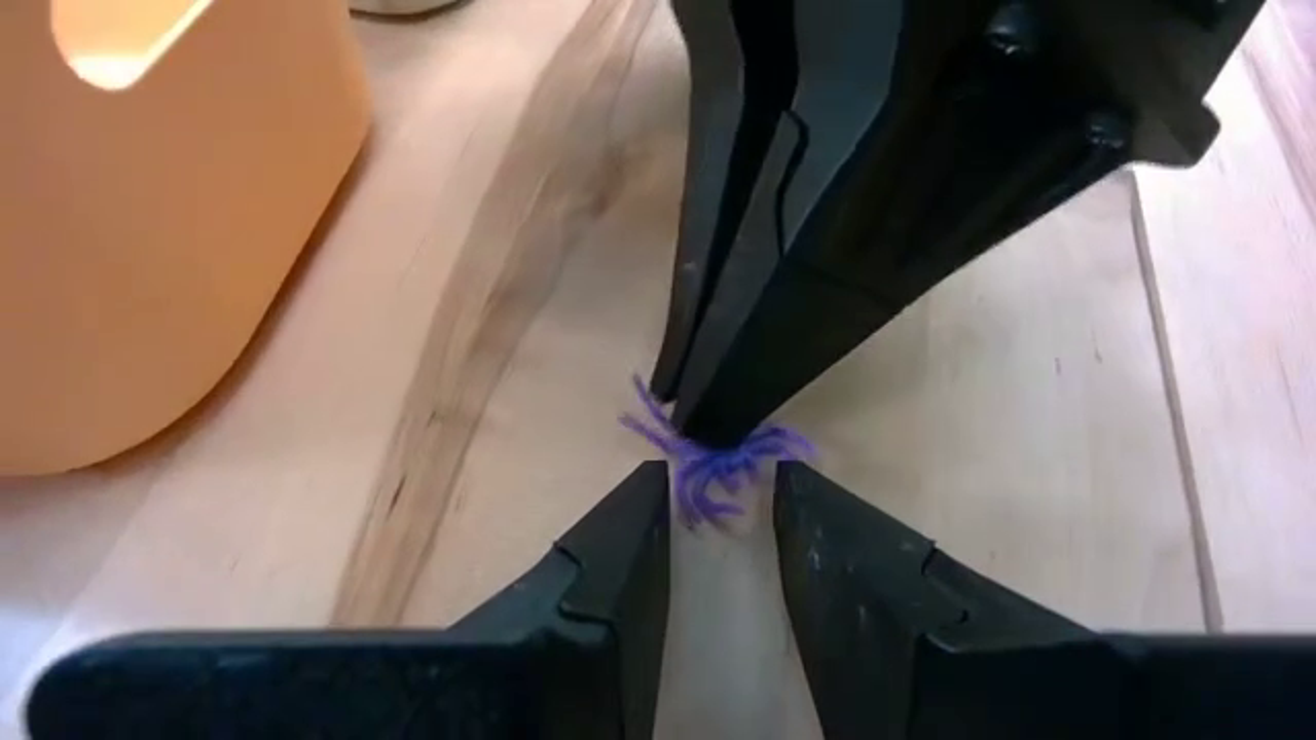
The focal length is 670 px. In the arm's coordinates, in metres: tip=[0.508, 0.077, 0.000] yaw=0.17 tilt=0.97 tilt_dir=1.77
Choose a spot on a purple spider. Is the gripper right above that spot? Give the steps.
Purple spider: pixel (706, 457)
Spot straight below the gripper: (725, 499)
Offset right in the picture ≈ -0.003 m
Offset up in the picture ≈ 0.008 m
Picture right, in the arm's axes = (cos(yaw), sin(yaw)) = (cos(0.17), sin(0.17)) = (0.986, 0.169)
Picture up, in the arm's axes = (-sin(yaw), cos(yaw)) = (-0.169, 0.986)
Move = offset right × picture right + offset up × picture up = -0.003 × (0.986, 0.169) + 0.008 × (-0.169, 0.986) = (-0.004, 0.007) m
Goal = tip + move = (0.508, 0.077) + (-0.004, 0.007) = (0.504, 0.084) m
Distance to move = √((-0.004)² + 0.007²) = 0.008 m
Lined up (within 0.02 m)? 0.008 < 0.02, so yes
